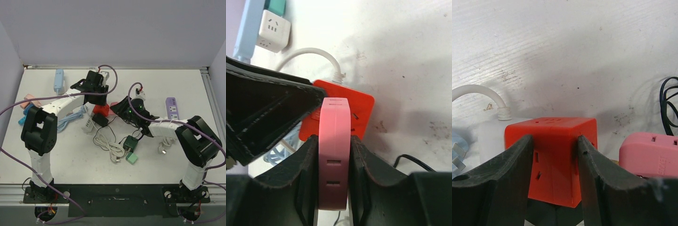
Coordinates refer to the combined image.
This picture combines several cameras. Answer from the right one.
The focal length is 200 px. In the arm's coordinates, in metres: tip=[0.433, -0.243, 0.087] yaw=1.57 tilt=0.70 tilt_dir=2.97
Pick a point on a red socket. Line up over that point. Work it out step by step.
Red socket: pixel (551, 126)
Where the gripper would land: (554, 138)
Error right in the picture ≈ -0.002 m
Error up in the picture ≈ 0.009 m
Picture right, in the arm's axes = (cos(yaw), sin(yaw)) = (cos(1.57), sin(1.57)) = (0.001, 1.000)
Picture up, in the arm's axes = (-sin(yaw), cos(yaw)) = (-1.000, 0.001)
Move = error right * picture right + error up * picture up = -0.002 * (0.001, 1.000) + 0.009 * (-1.000, 0.001) = (-0.009, -0.002) m
Goal = tip + move = (0.433, -0.243) + (-0.009, -0.002) = (0.424, -0.245) m
Distance to move = sqrt((-0.009)^2 + (-0.002)^2) = 0.009 m
Already lined up (within 0.02 m)? 0.009 < 0.02, so yes
